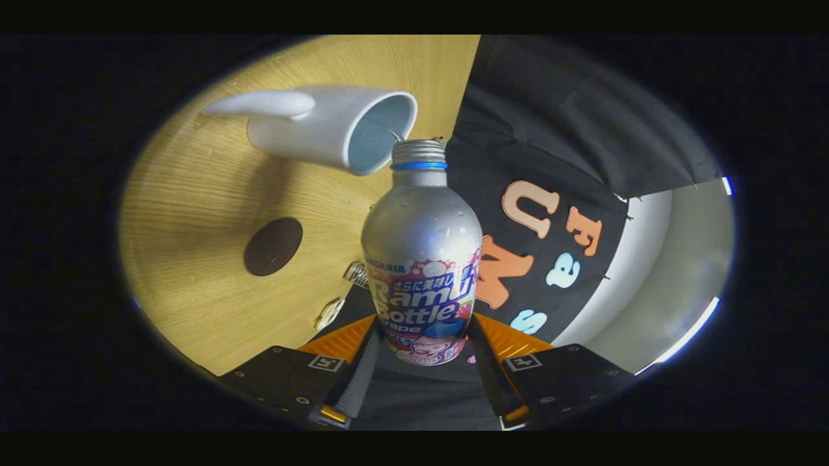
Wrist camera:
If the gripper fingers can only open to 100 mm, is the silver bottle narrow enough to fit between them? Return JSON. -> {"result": true}
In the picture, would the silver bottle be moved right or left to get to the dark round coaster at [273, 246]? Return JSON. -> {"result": "left"}
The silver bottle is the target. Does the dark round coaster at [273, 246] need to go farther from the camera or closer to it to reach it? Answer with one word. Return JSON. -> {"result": "closer"}
